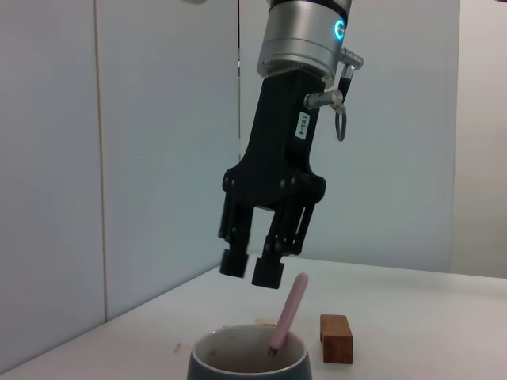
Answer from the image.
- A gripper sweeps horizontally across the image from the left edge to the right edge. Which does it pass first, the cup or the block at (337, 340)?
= the cup
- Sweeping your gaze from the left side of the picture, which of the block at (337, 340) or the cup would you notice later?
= the block
